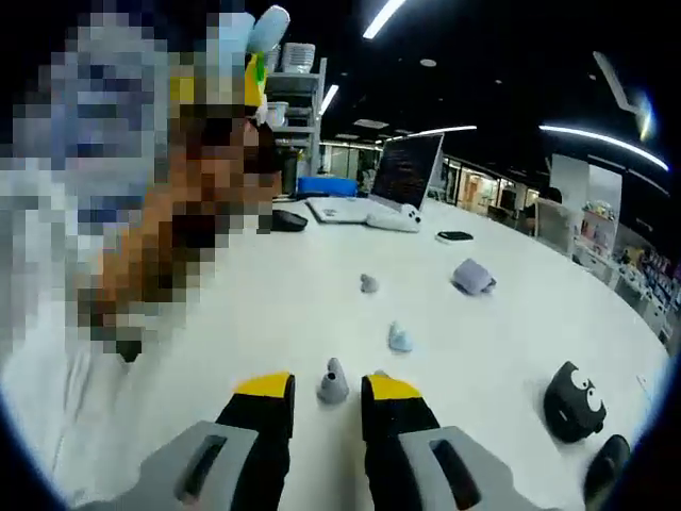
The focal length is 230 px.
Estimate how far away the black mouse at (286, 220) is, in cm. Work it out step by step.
True size ≈ 6.8 cm
Opposite edges: (271, 220), (306, 220)
Size in the image = 306 - 271 = 35 px
Distance = focal length * true size / size in the image = 230 * 6.8 / 35 = 44.7 cm
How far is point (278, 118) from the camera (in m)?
1.55
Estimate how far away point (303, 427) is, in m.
0.10
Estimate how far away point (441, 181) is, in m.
4.76
